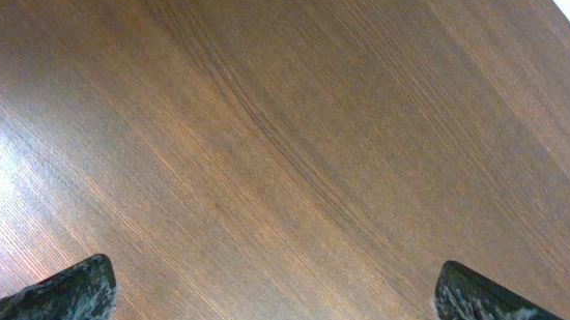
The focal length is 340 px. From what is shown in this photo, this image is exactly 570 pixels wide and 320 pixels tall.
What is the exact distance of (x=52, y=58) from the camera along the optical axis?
14.58 inches

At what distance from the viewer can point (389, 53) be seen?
16.67 inches

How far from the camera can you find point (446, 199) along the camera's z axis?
0.43m

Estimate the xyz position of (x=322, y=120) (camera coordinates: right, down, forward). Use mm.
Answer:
(46, -48, 410)

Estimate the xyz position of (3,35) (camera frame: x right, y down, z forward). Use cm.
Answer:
(-31.0, -13.7, 36.4)

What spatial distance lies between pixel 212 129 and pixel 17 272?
26.2 centimetres

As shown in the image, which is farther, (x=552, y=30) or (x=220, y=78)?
(x=552, y=30)

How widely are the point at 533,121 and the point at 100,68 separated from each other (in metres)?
0.55

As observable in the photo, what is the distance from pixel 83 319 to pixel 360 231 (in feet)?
1.19

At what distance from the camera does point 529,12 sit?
45.0 cm

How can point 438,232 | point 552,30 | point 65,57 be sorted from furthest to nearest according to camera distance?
point 552,30, point 438,232, point 65,57

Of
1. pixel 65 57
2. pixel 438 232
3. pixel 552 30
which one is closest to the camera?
pixel 65 57

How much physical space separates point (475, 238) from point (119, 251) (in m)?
0.43

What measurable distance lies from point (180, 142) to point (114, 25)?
15.4 centimetres

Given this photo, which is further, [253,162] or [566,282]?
[566,282]

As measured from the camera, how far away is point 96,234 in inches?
14.64

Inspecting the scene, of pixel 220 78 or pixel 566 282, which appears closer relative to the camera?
pixel 220 78

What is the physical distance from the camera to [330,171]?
409 millimetres

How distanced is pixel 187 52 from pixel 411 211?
1.097 feet

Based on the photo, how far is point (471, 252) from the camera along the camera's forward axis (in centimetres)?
43.0

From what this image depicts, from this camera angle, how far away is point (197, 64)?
0.39 meters

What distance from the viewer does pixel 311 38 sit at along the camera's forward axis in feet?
1.35

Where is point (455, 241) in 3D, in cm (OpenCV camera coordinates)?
(21.7, 10.4, 42.8)
